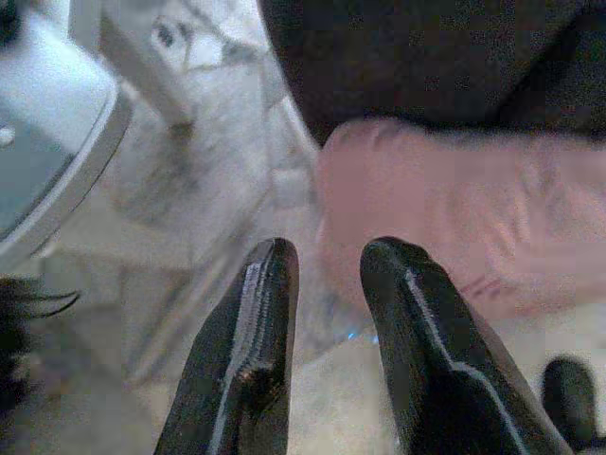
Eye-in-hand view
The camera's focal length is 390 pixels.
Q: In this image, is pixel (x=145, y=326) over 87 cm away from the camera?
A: Nope
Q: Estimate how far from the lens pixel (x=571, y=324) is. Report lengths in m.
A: 0.590 m
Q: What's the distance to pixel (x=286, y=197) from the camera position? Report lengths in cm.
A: 66.5 cm
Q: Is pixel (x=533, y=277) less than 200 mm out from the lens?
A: Nope
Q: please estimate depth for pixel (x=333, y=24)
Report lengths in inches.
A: 8.6 in
